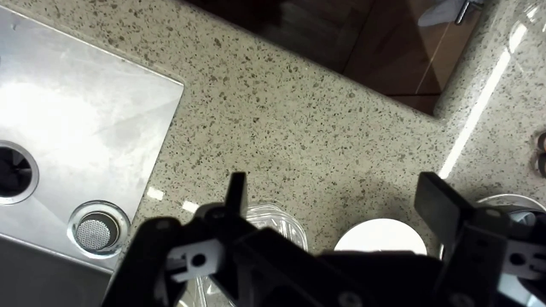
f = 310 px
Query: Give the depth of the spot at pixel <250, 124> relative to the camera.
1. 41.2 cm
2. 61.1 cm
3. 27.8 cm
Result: 1
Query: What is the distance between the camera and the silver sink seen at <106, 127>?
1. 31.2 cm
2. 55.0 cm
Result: 2
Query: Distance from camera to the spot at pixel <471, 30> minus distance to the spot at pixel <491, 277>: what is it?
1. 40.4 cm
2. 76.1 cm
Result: 1
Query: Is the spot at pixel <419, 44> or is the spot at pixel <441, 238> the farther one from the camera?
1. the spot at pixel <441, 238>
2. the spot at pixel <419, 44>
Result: 2
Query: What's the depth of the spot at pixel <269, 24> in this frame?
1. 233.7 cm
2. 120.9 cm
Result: 2
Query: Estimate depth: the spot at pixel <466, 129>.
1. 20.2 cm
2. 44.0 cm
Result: 2
